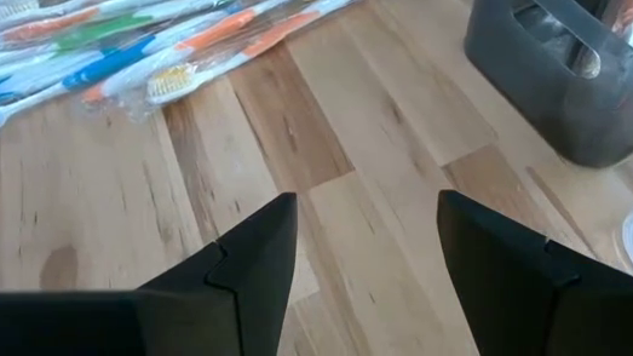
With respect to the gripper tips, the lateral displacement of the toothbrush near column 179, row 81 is 10.7 cm to the left.
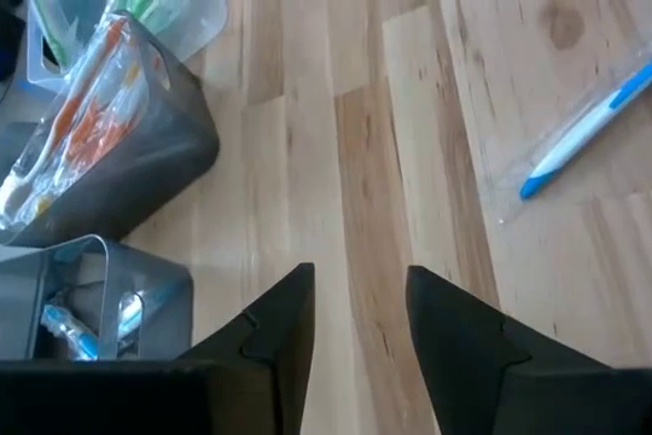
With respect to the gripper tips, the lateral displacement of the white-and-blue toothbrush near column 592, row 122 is 13.2 cm to the right.
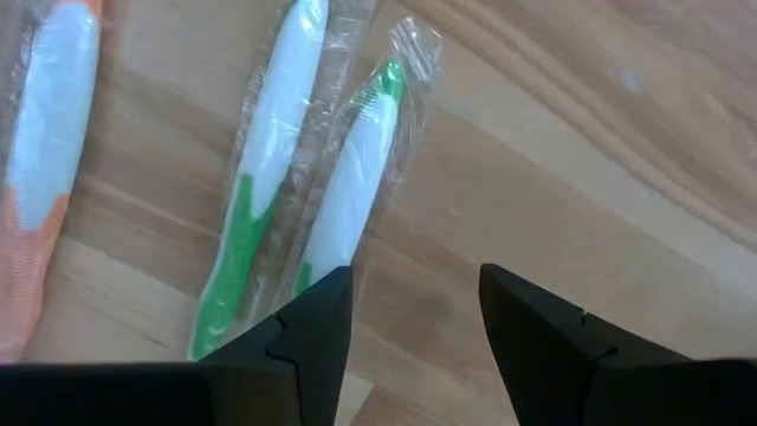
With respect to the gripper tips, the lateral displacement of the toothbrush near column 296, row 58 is 3.3 cm to the left.
